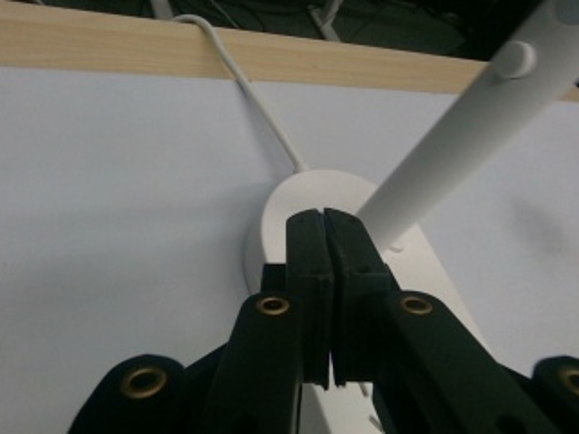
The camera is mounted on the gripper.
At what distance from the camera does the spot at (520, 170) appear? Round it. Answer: 0.36 meters.
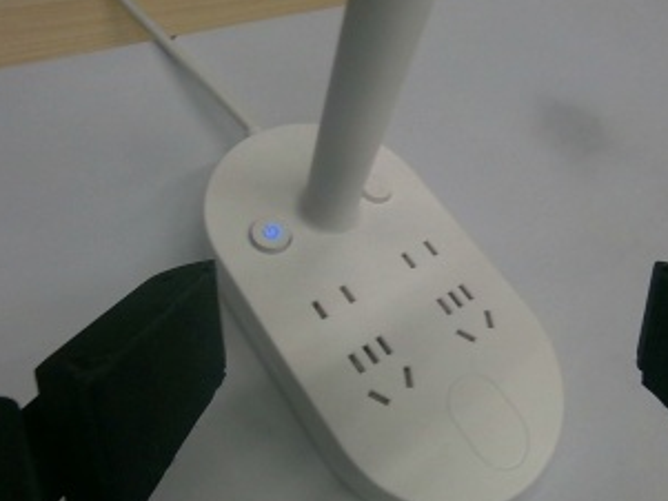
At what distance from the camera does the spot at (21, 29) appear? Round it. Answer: 0.30 meters.
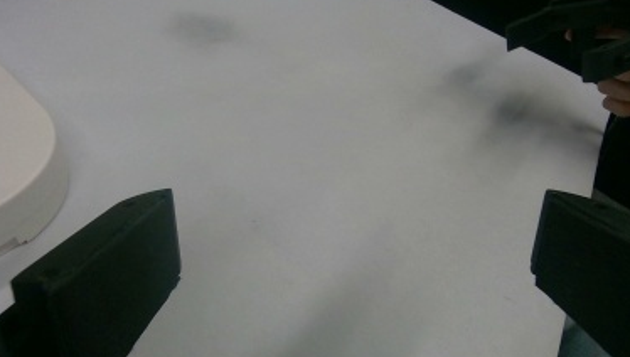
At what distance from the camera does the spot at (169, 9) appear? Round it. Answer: 0.33 meters.
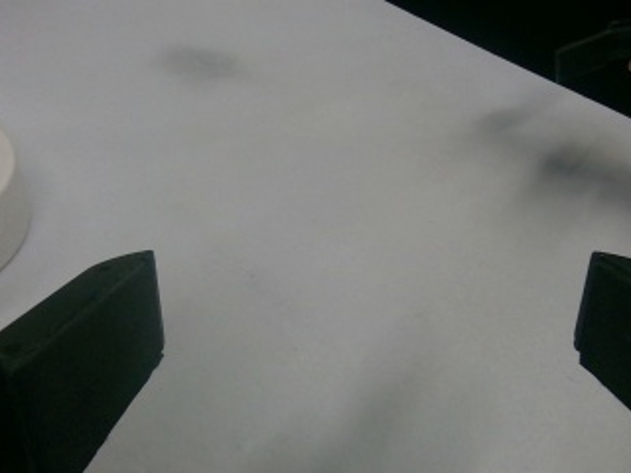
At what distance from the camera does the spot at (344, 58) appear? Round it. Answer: 0.40 meters.
